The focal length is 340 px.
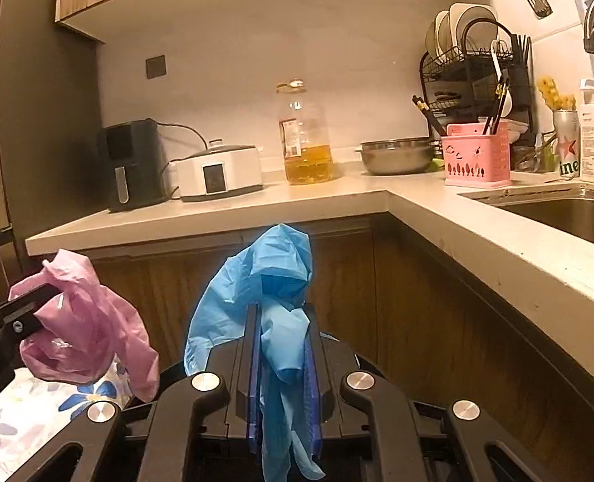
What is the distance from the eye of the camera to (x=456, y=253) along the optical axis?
385mm

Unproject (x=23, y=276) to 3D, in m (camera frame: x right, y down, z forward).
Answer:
(-0.769, 0.107, 0.740)

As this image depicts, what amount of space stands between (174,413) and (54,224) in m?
1.127

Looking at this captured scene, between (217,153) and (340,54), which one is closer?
(217,153)

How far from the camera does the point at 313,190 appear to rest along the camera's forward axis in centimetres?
86.5

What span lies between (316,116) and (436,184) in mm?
478

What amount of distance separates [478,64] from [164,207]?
1080mm

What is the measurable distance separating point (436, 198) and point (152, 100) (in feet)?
3.804

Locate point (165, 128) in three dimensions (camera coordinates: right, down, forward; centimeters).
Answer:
(-51.5, -44.4, 122.9)

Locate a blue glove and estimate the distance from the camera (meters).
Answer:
[277,292], 0.117 meters

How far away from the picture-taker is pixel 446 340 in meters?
0.508

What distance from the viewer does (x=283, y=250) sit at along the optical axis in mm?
118

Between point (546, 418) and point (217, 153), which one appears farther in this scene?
point (217, 153)

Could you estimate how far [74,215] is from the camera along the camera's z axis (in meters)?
1.020

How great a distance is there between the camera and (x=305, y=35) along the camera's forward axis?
1.159 meters

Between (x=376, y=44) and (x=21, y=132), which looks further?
(x=376, y=44)

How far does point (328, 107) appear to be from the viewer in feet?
4.035

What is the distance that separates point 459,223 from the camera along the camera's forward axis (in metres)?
0.370
